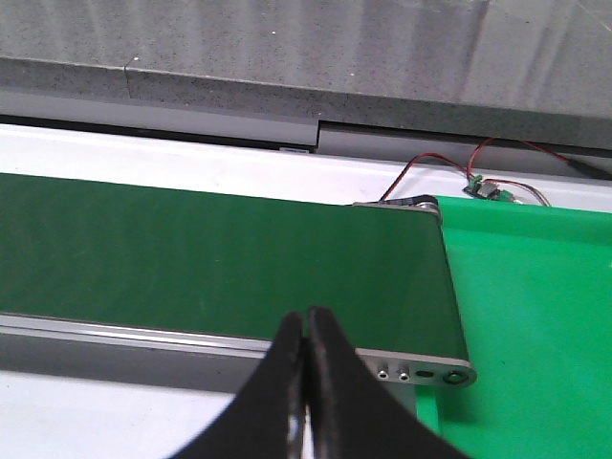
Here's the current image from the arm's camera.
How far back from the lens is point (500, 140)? About 0.547m
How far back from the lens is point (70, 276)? About 0.331m
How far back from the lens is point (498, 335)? About 0.389m
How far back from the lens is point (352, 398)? About 0.075m
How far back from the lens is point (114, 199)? About 0.397m
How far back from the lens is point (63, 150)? About 0.546m
